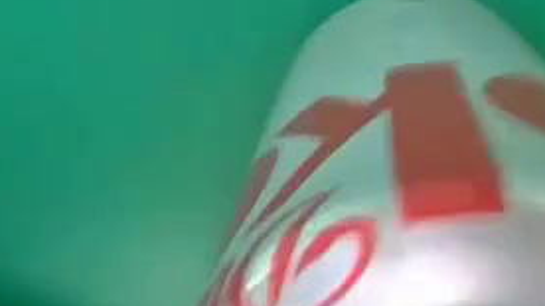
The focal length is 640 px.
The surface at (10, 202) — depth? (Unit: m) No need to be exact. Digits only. 0.20
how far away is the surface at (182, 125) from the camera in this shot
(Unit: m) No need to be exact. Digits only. 0.19
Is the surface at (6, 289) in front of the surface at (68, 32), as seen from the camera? Nope.
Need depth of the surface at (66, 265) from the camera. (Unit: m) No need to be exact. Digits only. 0.21
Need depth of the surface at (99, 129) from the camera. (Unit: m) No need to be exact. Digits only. 0.19
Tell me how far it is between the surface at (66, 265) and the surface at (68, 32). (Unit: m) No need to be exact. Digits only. 0.07
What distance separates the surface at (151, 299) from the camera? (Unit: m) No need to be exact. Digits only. 0.21
